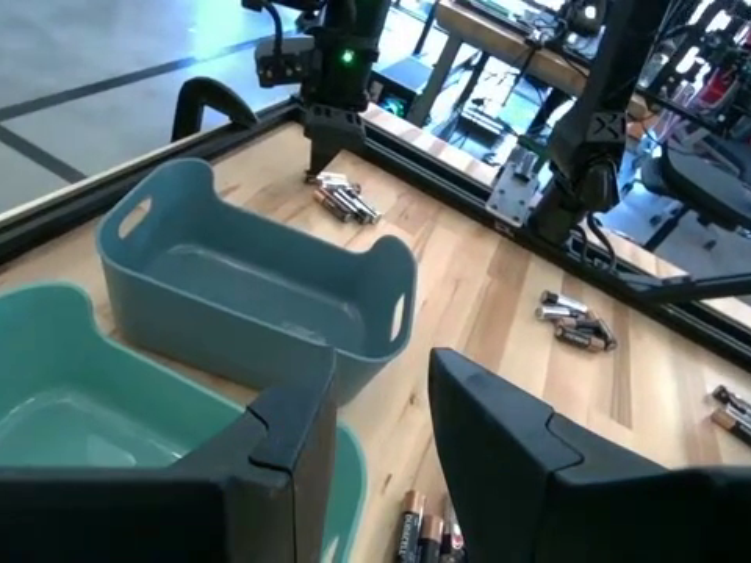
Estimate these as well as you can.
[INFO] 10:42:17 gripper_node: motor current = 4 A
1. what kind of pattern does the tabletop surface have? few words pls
wood grain in strips
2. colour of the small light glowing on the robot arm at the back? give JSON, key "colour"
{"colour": "green"}
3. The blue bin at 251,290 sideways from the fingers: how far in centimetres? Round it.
8 cm left or so.
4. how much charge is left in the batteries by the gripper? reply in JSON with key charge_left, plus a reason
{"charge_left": null, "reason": "can't tell remaining charge from a photo"}
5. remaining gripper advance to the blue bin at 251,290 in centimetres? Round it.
Around 30 cm to go.
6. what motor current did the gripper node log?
4 A
